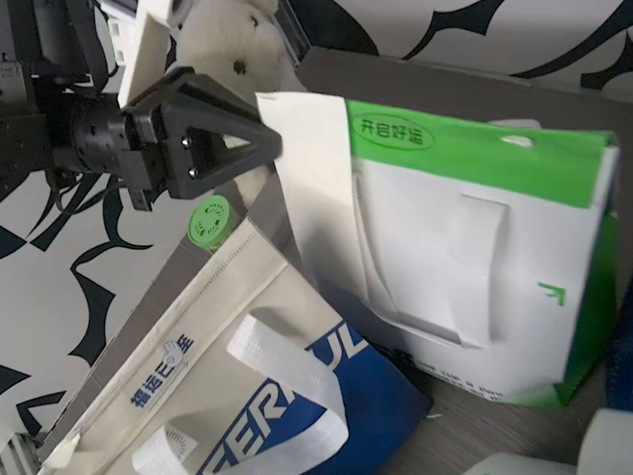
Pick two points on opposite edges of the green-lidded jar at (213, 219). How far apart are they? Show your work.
True size ≈ 6.6 cm
Endpoints: (195, 245), (227, 201)
Size in pixels = √((227 - 195)² + (245 - 201)²) = 54 px
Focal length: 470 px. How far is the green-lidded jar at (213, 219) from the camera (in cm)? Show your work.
Distance from the camera = focal length · true size / size in pixels = 470 · 6.6 / 54 = 57.4 cm
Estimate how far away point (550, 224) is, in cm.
22.3
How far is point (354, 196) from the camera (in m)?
0.290
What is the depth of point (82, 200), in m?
0.660
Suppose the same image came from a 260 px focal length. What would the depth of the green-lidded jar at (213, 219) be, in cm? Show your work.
Distance from the camera = focal length · true size / size in pixels = 260 · 6.6 / 54 = 31.8 cm
